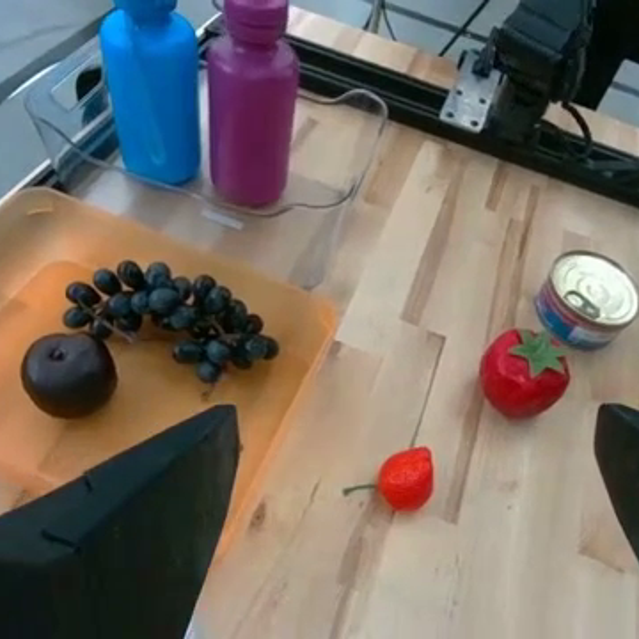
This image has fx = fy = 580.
(1) To put the tin can located at (586,302) dead centre, is aiming the camera a bit more to the right the correct fix?
Solution: yes
(2) Suppose the tin can located at (586,302) was the goal and the gripper had been traveling to the right as the camera sees it. Has it stopped short or overshot?
Solution: stopped short
(3) To put the red tomato located at (524,371) at the image centre by turning the camera, should the camera turn left or right?
Solution: right
(4) If this photo were flipped left to right, which half would the red tomato located at (524,371) appear in, right or left?
Solution: left
